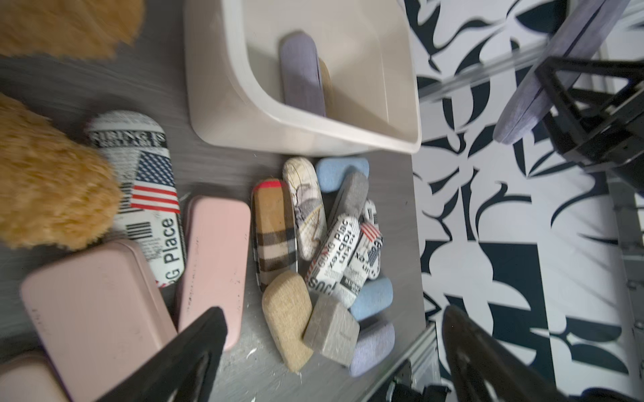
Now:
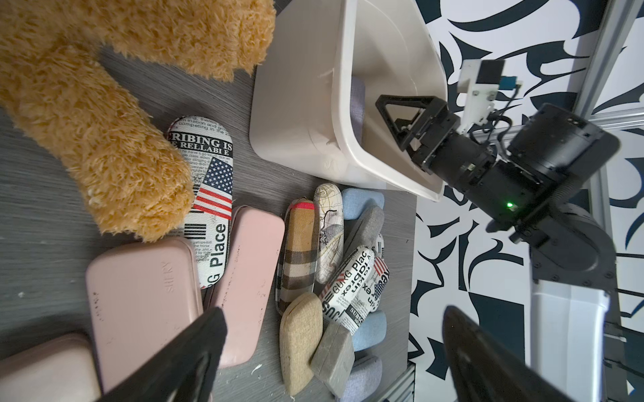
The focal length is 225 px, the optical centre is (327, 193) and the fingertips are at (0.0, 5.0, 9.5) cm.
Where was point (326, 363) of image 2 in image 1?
[318, 336]
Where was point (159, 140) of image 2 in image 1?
[54, 141]
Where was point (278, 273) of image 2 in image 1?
[254, 257]
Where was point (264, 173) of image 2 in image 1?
[219, 159]
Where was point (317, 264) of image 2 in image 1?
[297, 242]
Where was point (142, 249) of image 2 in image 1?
[72, 258]
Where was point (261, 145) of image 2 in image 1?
[205, 130]
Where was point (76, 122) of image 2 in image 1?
out of view
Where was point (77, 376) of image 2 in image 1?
[40, 388]
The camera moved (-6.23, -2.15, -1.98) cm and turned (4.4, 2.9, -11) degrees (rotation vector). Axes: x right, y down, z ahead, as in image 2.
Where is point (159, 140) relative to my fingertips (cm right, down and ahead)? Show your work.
In image 1: (54, 141)
Lens distortion: small
Corrected for the turn = (54, 141) rotated by (-4.4, -2.9, 11) degrees = (46, 102)
Shift in x = 46 - 159 = -113 px
Pixels from centre = 46 - 327 = -281 px
Depth = (focal length * move right - pixels from centre * move ahead) / shift = (225 * (-6.23) - (-281) * (-1.98)) / (-113) = (-1401.75 - 556.38) / (-113) = -1958.13 / (-113) = 17.3 cm
Right of the camera: about -13.0 cm
Down from the camera: about -3.8 cm
Offset = (right, down, depth) - fingertips = (-13.0, -3.8, 17.3) - (0.0, 5.0, 9.5) = (-13.0, -8.8, 7.8) cm
Would closing now pinch that exact spot? no
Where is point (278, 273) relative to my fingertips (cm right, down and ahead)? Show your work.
In image 1: (254, 257)
Lens distortion: small
Corrected for the turn = (254, 257) rotated by (-4.4, -2.9, 11) degrees = (226, 260)
Shift in x = 226 - 278 = -52 px
Pixels from centre = 226 - 327 = -101 px
Depth = (focal length * move right - pixels from centre * move ahead) / shift = (225 * (-6.23) - (-101) * (-1.98)) / (-52) = (-1401.75 - 199.98) / (-52) = -1601.73 / (-52) = 30.8 cm
Right of the camera: about -6.8 cm
Down from the camera: about 10.2 cm
Offset = (right, down, depth) - fingertips = (-6.8, 10.2, 30.8) - (0.0, 5.0, 9.5) = (-6.8, 5.2, 21.3) cm
Would closing now pinch that exact spot? no
